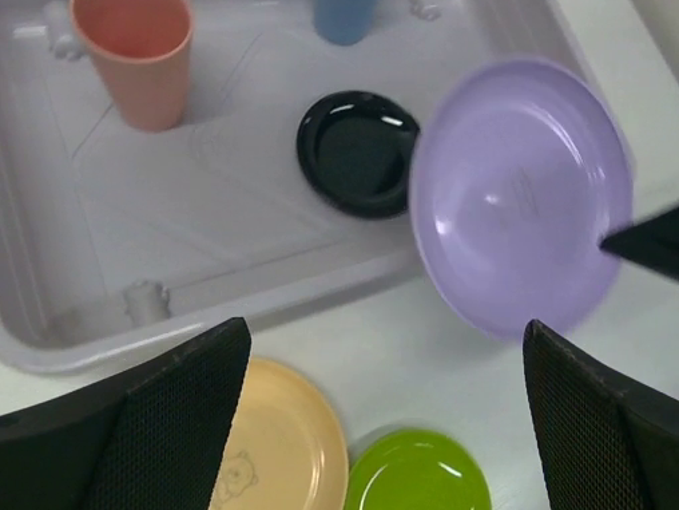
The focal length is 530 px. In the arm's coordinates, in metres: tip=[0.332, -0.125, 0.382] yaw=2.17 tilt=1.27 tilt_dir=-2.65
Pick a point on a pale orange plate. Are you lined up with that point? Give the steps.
Pale orange plate: at (280, 490)
Spot straight below the gripper: (270, 423)
Gap right in the picture ≈ 0.014 m
Gap up in the picture ≈ -0.056 m
Picture right, in the arm's axes = (cos(yaw), sin(yaw)) = (cos(2.17), sin(2.17)) = (-0.564, 0.826)
Picture up, in the arm's axes = (-sin(yaw), cos(yaw)) = (-0.826, -0.564)
Move = gap right * picture right + gap up * picture up = 0.014 * (-0.564, 0.826) + (-0.056) * (-0.826, -0.564) = (0.038, 0.043) m
Target = tip + move = (0.332, -0.125) + (0.038, 0.043) = (0.370, -0.082) m
Length of the move = sqrt(0.038^2 + 0.043^2) = 0.057 m
Lined up (within 0.02 m)? 0.057 >= 0.02, so no
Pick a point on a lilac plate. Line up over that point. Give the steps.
Lilac plate: at (520, 180)
Spot straight below the gripper: (270, 423)
Gap right in the picture ≈ 0.150 m
Gap up in the picture ≈ 0.164 m
Picture right, in the arm's axes = (cos(yaw), sin(yaw)) = (cos(2.17), sin(2.17)) = (-0.564, 0.826)
Picture up, in the arm's axes = (-sin(yaw), cos(yaw)) = (-0.826, -0.564)
Move = gap right * picture right + gap up * picture up = 0.150 * (-0.564, 0.826) + 0.164 * (-0.826, -0.564) = (-0.220, 0.031) m
Target = tip + move = (0.332, -0.125) + (-0.220, 0.031) = (0.112, -0.094) m
Length of the move = sqrt((-0.220)^2 + 0.031^2) = 0.222 m
Lined up before the move (within 0.02 m)? 0.222 >= 0.02, so no
